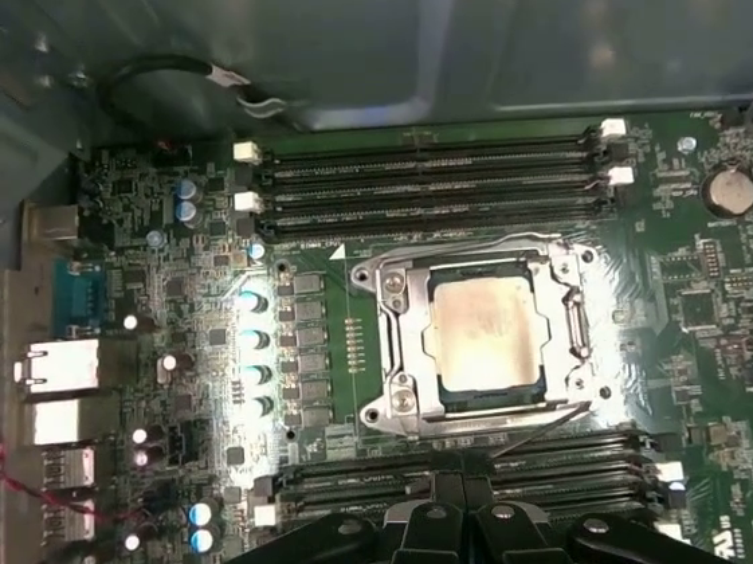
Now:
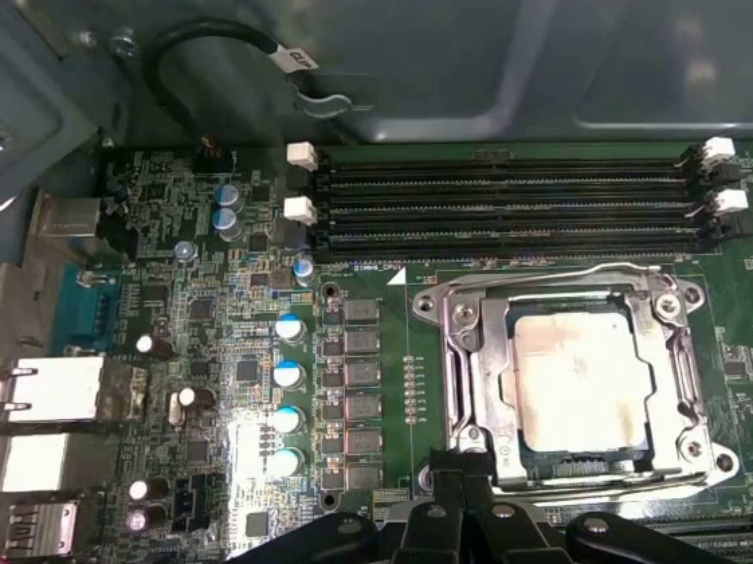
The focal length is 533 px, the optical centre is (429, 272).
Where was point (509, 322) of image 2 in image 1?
[430, 289]
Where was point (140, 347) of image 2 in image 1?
[127, 325]
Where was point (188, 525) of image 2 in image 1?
[181, 460]
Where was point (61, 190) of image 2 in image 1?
[42, 196]
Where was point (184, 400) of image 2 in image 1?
[168, 366]
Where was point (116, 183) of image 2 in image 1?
[89, 181]
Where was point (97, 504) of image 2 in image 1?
[109, 446]
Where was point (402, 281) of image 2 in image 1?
[341, 255]
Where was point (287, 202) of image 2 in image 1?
[237, 197]
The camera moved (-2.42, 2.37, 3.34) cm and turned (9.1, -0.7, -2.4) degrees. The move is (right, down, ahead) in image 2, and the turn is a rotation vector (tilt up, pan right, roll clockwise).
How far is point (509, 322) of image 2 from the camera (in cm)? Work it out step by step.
In image 1: (430, 289)
Lens distortion: small
Without the rotation = (430, 289) rotated by (-9.1, 0.7, 2.4) degrees = (434, 375)
Parallax in x = 434 - 509 = -75 px
Pixels from centre = 434 - 429 = 5 px
Depth = (focal length · move right - pixels from centre · move ahead) / parallax = (533 · (-2.42) - 5 · 3.34) / (-75) = (-1289.86 - 16.7) / (-75) = -1306.56 / (-75) = 17.4 cm
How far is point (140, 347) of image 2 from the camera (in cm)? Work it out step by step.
In image 1: (127, 325)
Lens distortion: small
Without the rotation = (127, 325) rotated by (-9.1, 0.7, 2.4) degrees = (124, 399)
Parallax in y = 399 - 347 = 52 px
Pixels from centre = 399 - 272 = 127 px
Depth = (focal length · move down - pixels from centre · move ahead) / parallax = (533 · 2.37 - 127 · 3.34) / 52 = (1263.21 - 424.18) / 52 = 839.03 / 52 = 16.1 cm
